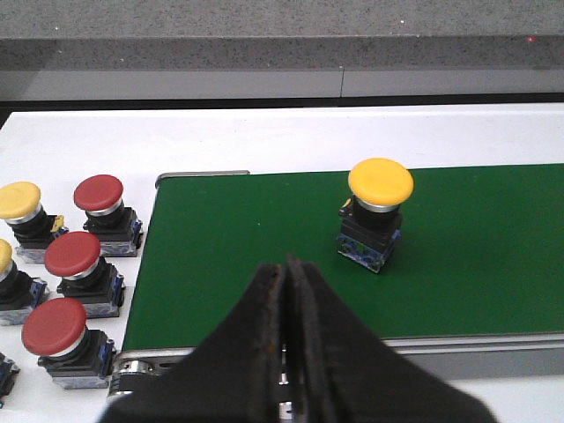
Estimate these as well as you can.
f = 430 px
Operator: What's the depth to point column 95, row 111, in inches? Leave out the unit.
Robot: 21.3
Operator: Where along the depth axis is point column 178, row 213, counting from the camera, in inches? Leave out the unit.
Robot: 13.4
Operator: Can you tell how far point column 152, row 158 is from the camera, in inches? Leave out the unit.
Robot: 19.0
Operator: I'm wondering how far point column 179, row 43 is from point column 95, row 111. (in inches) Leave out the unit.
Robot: 5.8
